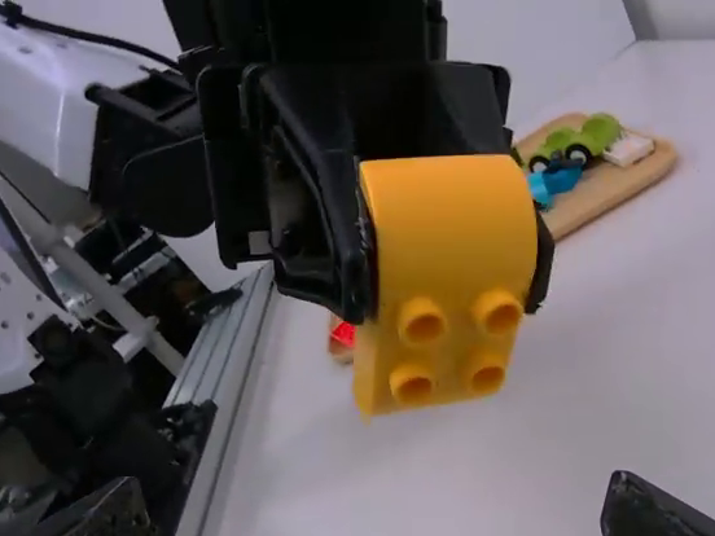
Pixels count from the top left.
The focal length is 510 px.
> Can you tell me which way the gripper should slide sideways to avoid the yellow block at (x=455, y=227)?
left
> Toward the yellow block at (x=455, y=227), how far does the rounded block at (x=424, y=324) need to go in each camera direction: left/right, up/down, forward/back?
right 5 mm; up 18 mm; back 6 mm
